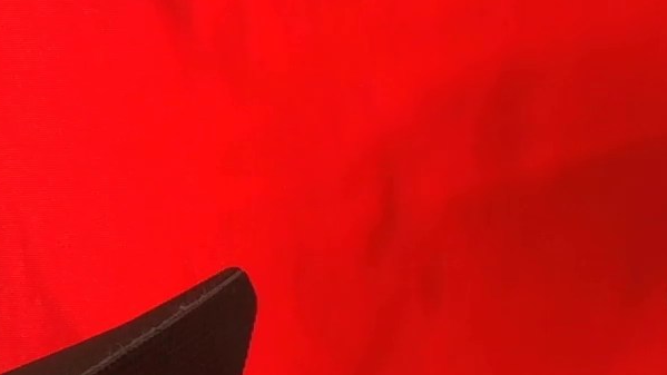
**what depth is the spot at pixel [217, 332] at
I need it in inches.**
5.4 inches from the camera.

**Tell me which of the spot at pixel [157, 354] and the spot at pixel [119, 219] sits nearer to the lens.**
Going with the spot at pixel [157, 354].

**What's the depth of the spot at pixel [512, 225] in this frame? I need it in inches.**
About 8.5 inches from the camera.

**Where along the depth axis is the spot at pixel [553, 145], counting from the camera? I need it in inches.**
Looks like 8.1 inches.

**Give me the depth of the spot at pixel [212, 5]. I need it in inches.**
About 9.4 inches from the camera.

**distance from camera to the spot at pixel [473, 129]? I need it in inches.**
I'd estimate 8.4 inches.

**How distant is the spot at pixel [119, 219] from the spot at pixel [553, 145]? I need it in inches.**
Around 6.0 inches.

